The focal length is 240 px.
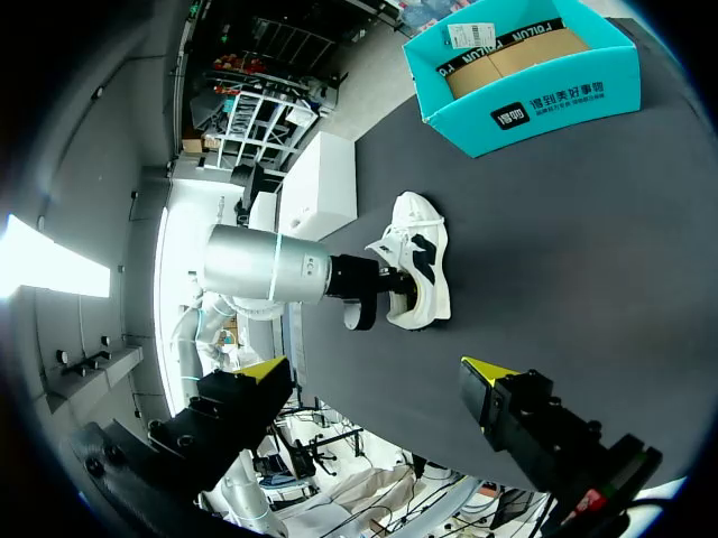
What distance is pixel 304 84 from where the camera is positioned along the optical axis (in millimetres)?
2440

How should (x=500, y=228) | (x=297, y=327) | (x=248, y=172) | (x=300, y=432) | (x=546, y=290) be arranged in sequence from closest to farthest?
(x=546, y=290) → (x=500, y=228) → (x=297, y=327) → (x=300, y=432) → (x=248, y=172)

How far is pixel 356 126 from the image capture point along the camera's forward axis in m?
2.25

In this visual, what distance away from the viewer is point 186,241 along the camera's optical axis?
3.49m

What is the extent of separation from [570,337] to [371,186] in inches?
24.52

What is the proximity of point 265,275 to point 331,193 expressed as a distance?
444 mm

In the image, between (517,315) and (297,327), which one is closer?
(517,315)

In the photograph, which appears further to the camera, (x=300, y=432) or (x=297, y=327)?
(x=300, y=432)

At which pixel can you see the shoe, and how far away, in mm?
(424,267), 432 mm

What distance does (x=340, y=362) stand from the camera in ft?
2.52

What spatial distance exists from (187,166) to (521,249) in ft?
18.98

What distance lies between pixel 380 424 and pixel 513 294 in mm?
516

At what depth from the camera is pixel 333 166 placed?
667 millimetres

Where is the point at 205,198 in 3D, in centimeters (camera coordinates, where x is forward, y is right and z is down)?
(373.1, -349.7, -158.6)

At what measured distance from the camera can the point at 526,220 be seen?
0.33 m

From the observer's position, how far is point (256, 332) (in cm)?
200.0

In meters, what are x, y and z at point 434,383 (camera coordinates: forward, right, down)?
(0.463, 0.128, 0.235)

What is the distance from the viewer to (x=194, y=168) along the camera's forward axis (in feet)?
11.64
